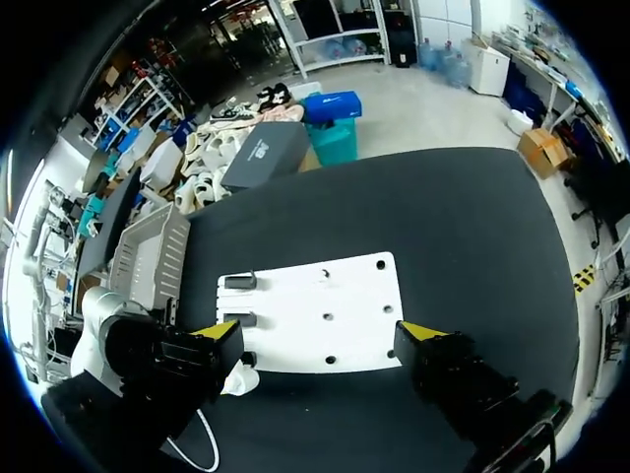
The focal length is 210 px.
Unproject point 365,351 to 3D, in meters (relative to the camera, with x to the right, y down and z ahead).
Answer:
(0.060, 0.135, 0.243)

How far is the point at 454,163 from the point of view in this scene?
31.1 cm

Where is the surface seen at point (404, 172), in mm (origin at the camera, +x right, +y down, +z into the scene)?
(151, -133, 332)

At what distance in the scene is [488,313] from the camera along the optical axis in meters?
0.213

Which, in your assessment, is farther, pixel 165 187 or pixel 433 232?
pixel 165 187

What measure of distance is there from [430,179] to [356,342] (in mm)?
290

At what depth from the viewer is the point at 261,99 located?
38.01 inches

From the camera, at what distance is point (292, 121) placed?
0.681 meters

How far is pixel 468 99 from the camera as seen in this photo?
132.1cm

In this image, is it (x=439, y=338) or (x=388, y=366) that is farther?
(x=388, y=366)

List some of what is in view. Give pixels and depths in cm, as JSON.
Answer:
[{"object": "board", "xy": [335, 297], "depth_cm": 28.0}]

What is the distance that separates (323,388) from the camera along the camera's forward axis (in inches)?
9.57

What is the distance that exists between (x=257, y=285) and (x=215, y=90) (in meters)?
4.542

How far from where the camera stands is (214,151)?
76.7 cm

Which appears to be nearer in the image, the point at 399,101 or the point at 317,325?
the point at 317,325

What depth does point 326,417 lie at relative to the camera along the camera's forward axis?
224mm

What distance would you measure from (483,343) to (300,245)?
0.324 metres

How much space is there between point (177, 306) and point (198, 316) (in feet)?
0.249
